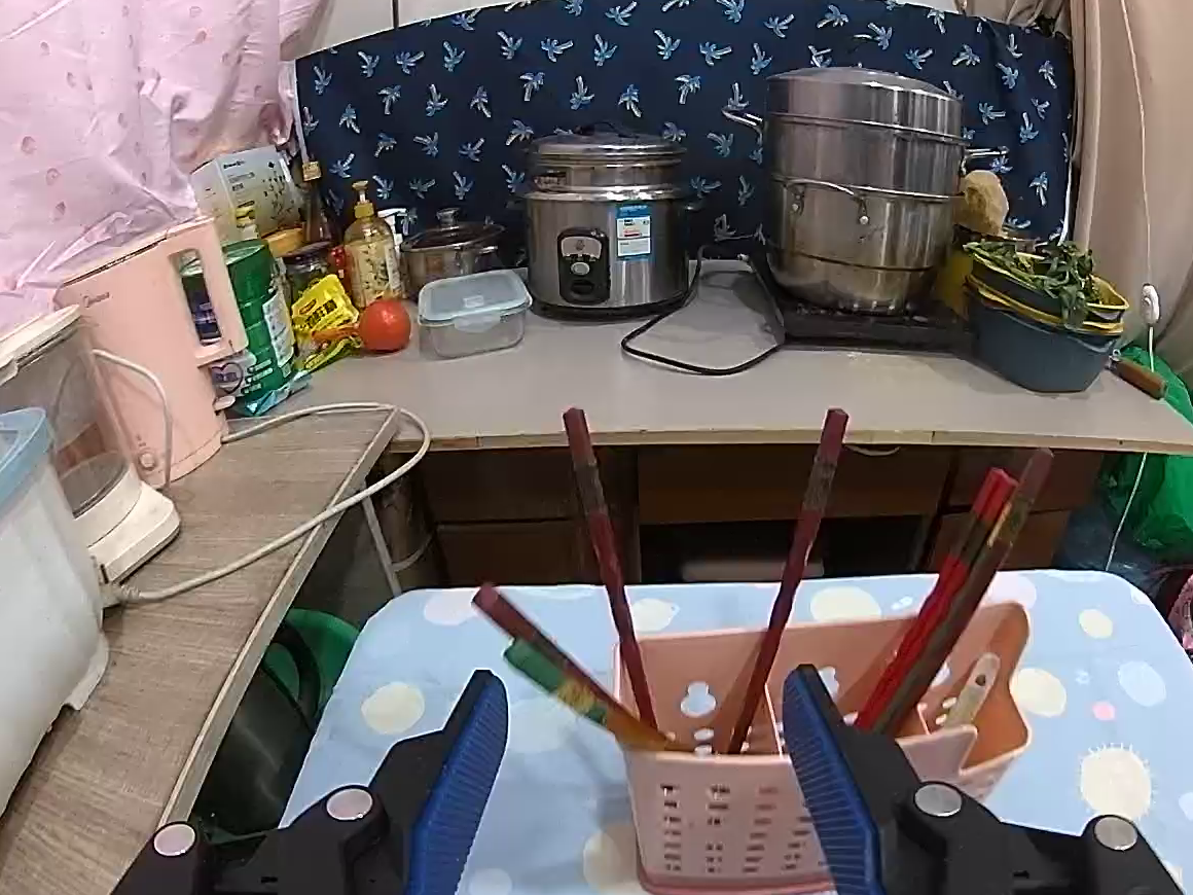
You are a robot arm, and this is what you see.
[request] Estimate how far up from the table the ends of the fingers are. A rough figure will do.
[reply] Approx. 231 mm
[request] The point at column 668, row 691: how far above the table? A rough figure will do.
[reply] Approx. 113 mm
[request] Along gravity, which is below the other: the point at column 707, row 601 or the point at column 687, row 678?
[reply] The point at column 707, row 601
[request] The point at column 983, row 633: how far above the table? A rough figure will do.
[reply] Approx. 126 mm
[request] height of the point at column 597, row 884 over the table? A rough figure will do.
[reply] Approx. 0 mm
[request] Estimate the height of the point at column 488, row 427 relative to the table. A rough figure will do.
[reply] Approx. 42 mm
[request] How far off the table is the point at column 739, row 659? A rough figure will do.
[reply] Approx. 128 mm
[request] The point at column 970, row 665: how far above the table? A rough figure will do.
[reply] Approx. 105 mm
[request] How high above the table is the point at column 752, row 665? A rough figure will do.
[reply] Approx. 124 mm
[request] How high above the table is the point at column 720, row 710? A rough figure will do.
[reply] Approx. 99 mm
